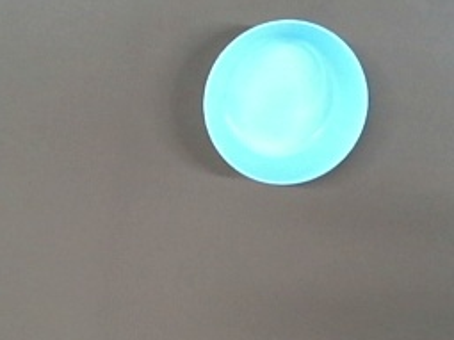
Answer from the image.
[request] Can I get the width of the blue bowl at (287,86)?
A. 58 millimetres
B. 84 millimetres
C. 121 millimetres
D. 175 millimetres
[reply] C. 121 millimetres
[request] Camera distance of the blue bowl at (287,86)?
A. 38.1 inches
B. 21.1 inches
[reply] B. 21.1 inches
